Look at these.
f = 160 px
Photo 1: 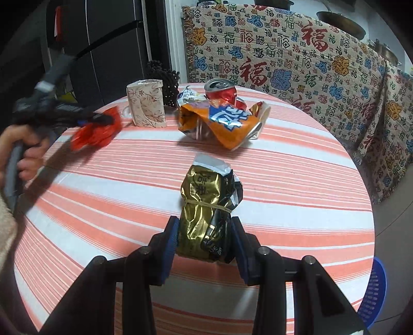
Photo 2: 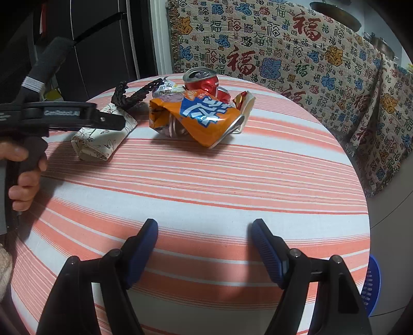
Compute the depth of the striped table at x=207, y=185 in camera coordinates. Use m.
0.149 metres
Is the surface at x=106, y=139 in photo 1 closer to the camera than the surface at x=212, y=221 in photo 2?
no
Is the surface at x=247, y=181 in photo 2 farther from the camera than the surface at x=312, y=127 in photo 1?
no
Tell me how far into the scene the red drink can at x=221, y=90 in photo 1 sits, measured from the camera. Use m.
0.243 metres
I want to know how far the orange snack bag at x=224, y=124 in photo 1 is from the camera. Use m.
0.163 metres
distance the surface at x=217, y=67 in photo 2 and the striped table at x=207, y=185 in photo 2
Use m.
0.668 metres
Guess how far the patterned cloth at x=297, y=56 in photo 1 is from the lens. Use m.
0.436 metres
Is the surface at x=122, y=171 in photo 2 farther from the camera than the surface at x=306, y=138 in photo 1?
no
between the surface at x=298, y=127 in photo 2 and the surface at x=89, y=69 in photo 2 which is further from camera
the surface at x=89, y=69 in photo 2
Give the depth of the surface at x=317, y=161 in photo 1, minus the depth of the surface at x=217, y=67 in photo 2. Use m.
-0.398 metres
